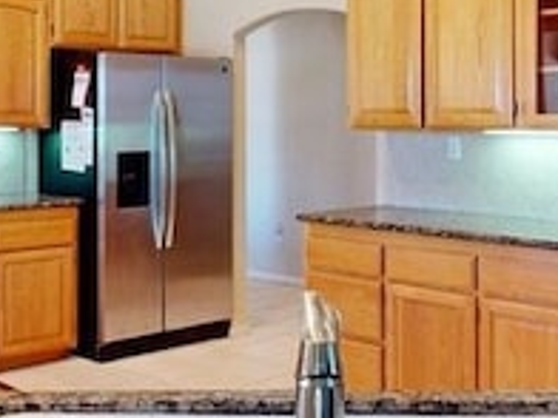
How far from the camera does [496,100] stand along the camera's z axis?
156 inches

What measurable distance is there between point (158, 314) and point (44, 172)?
106 cm

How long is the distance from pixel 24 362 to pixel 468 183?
251 cm

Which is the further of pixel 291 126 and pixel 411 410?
pixel 291 126

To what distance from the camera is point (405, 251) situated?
4116 millimetres

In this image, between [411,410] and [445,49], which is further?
[445,49]

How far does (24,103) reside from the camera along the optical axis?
531 cm

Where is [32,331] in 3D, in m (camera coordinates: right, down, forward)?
(-1.28, 0.63, 5.21)

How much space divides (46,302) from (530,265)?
2730mm

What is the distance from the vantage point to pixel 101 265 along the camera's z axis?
17.4 ft

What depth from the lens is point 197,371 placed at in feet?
16.9

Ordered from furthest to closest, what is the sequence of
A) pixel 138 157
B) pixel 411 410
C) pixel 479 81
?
1. pixel 138 157
2. pixel 479 81
3. pixel 411 410

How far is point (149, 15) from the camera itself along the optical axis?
5.73 metres

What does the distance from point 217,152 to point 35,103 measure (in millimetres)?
1051

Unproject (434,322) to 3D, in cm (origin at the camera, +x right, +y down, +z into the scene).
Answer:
(65, 47, 404)

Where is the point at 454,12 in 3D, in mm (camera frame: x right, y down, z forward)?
(769, -861, 4121)

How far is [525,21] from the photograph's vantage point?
3.86 metres

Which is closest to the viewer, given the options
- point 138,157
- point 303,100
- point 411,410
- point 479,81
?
point 411,410

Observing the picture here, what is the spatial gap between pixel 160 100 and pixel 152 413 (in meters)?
4.00

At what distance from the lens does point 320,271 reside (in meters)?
4.52

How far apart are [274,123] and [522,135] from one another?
4.05 meters

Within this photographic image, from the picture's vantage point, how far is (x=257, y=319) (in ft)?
20.9

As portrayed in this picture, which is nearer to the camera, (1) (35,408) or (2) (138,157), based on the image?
(1) (35,408)
